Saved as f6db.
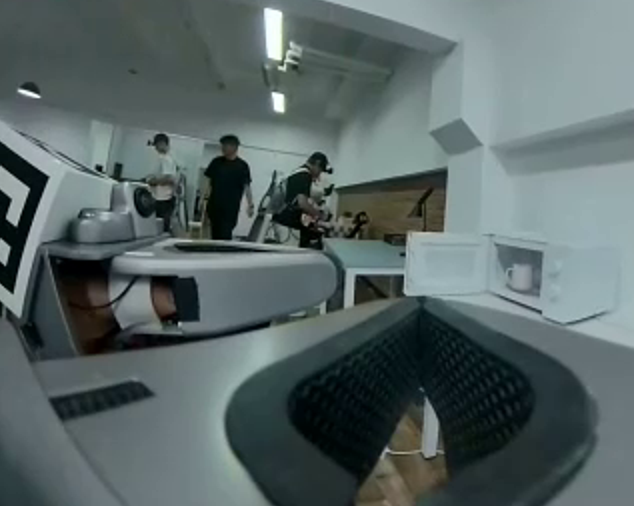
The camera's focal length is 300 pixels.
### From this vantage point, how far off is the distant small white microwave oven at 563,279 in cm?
Approximately 73.7 centimeters

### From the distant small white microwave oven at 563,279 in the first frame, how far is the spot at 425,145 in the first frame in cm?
Approximately 188.6 centimeters

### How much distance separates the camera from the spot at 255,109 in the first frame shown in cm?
Approximately 607.4 centimeters

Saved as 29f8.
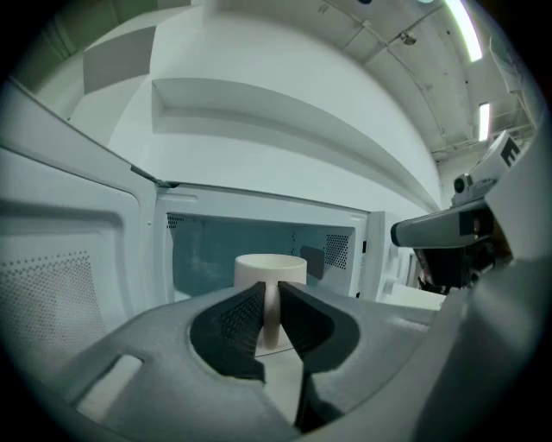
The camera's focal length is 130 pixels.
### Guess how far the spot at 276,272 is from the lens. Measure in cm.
Approximately 11.8 centimeters

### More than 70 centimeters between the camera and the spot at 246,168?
Nope

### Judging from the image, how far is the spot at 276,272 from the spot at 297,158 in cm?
Approximately 57.7 centimeters

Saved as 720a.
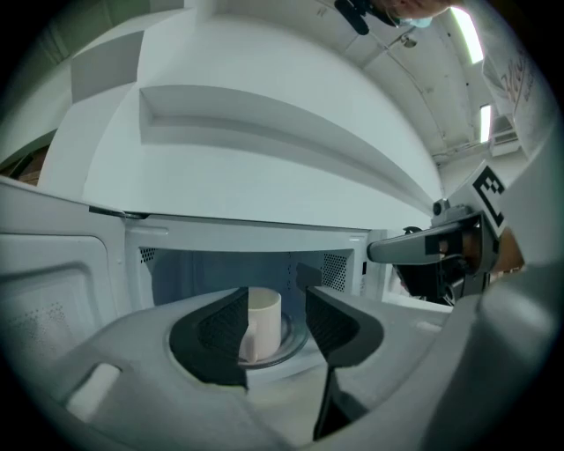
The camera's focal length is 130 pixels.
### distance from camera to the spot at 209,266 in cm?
Approximately 35.4 centimeters

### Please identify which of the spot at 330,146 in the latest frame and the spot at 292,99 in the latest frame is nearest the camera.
The spot at 292,99 in the latest frame

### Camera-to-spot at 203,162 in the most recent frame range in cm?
Approximately 43.1 centimeters

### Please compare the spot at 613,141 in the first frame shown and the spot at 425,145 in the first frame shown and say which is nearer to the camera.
The spot at 613,141 in the first frame shown

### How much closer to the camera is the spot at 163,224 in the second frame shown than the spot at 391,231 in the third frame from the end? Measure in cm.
361.9 centimeters

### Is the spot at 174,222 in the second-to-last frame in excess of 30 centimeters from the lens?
Nope

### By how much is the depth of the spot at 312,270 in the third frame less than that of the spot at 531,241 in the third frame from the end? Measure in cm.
59.6 centimeters

